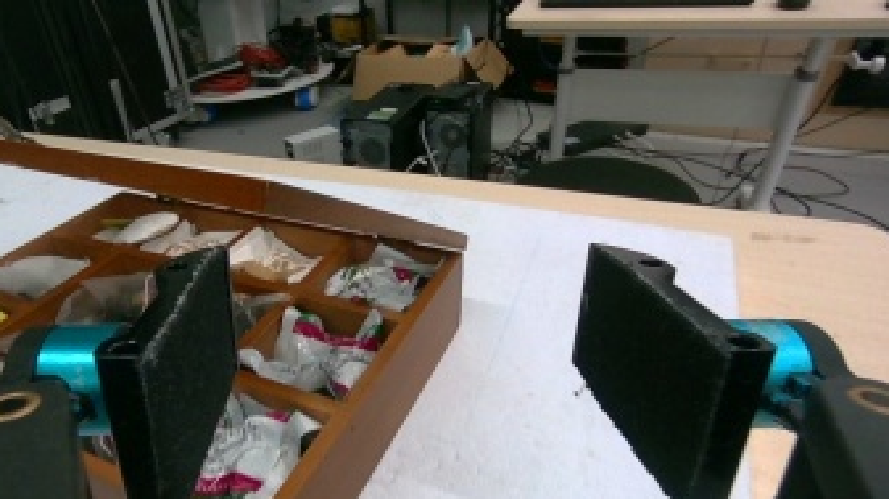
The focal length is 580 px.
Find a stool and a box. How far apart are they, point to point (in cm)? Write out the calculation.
Stool: pixel (600, 175), depth ~ 102.9 cm
Box: pixel (402, 59), depth ~ 243.5 cm
Gap across the image ~ 87.7 cm
Depth gap = 243.5 - 102.9 = 140.6 cm
Distance = sqrt(gap across the image**2 + depth gap**2) = sqrt(87.7**2 + 140.6**2) = 165.7 cm
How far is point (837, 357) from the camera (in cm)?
8.0
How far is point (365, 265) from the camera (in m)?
0.328
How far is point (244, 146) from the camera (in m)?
2.649
